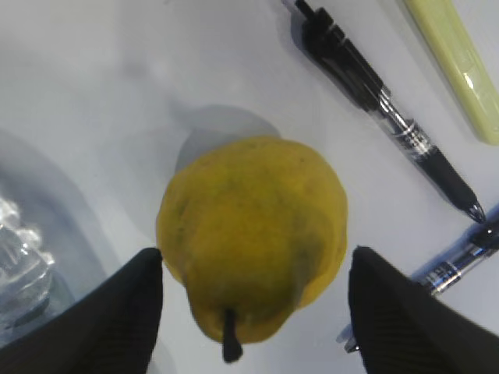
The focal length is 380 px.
<question>How much should the end effector move right or left, up or down, and forward or back to get to the yellow pear in centimeters? Round it.</question>
<answer>0 centimetres to the left; 2 centimetres up; 0 centimetres back</answer>
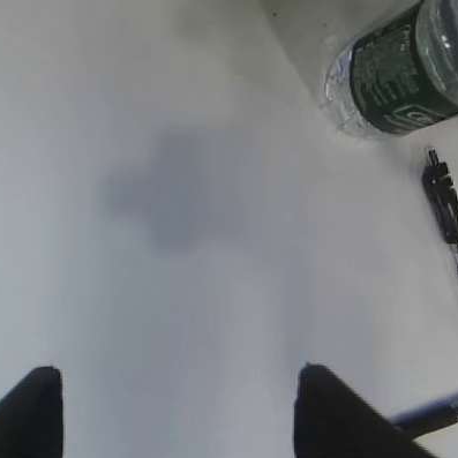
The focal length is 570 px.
<question>How much should the end effector move right or left, up or down, and forward or back to get to the bottle in centimeters? Round it.</question>
<answer>11 centimetres to the right; 6 centimetres up; 15 centimetres forward</answer>
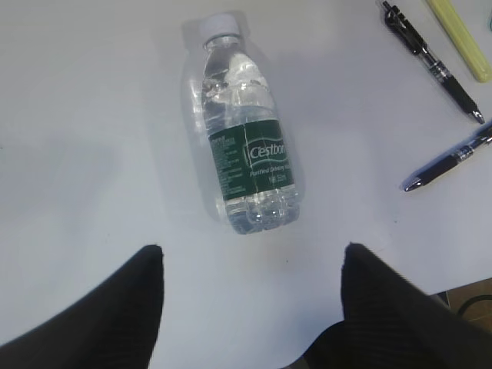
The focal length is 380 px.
<question>How much should the end effector move right or left, up or down, and forward or back to get to the pen located at (395, 19) in centimeters? Round it.</question>
<answer>13 centimetres to the right; 8 centimetres up; 28 centimetres forward</answer>
